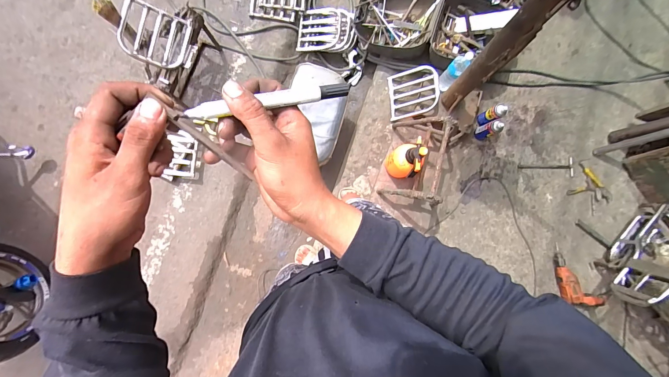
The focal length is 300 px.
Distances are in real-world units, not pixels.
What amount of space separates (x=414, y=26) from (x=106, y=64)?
1.573m

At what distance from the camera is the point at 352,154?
1523 mm

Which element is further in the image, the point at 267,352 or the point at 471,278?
the point at 471,278

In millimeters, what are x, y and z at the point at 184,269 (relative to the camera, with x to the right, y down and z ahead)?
(-727, 394, 1463)

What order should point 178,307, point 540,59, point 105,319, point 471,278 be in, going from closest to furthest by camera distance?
point 105,319 < point 471,278 < point 178,307 < point 540,59

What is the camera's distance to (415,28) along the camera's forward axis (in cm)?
153.2

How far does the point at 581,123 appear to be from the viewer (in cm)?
158.8

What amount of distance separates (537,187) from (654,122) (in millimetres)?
596

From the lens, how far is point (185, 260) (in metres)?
1.465

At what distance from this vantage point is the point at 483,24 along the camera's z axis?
151.1cm

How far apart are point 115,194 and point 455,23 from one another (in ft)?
5.733

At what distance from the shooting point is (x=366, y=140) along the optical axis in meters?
1.527

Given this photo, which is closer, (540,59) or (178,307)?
(178,307)

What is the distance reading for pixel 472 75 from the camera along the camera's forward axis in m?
1.213

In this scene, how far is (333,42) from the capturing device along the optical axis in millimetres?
1620

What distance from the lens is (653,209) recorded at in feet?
4.803

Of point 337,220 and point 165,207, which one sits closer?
point 337,220

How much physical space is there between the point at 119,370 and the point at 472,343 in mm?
325

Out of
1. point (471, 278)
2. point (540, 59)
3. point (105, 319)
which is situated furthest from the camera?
point (540, 59)

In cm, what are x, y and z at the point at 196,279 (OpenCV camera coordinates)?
(-67.8, 44.9, 148.2)

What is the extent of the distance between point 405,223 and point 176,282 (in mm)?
1146

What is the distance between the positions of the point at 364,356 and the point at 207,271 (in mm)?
1445

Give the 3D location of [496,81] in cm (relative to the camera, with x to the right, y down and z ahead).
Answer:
(86.0, -56.6, 160.0)
